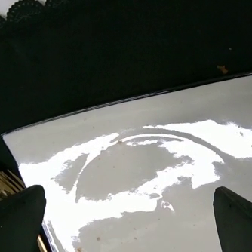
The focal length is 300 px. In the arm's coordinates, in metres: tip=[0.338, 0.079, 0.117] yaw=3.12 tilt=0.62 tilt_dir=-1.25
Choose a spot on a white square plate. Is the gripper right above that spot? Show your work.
White square plate: at (155, 225)
Where the gripper would land: (158, 148)
Gap right in the image ≈ -0.002 m
Gap up in the image ≈ -0.069 m
Image right, in the arm's axes = (cos(yaw), sin(yaw)) = (cos(3.12), sin(3.12)) = (-1.000, 0.022)
Image up, in the arm's axes = (-sin(yaw), cos(yaw)) = (-0.022, -1.000)
Move = gap right × image right + gap up × image up = -0.002 × (-1.000, 0.022) + (-0.069) × (-0.022, -1.000) = (0.004, 0.069) m
New position = tip + move = (0.338, 0.079) + (0.004, 0.069) = (0.342, 0.148) m
Distance to move = √(0.004² + 0.069²) = 0.069 m
Lined up (within 0.02 m)? 0.069 ≥ 0.02, so no
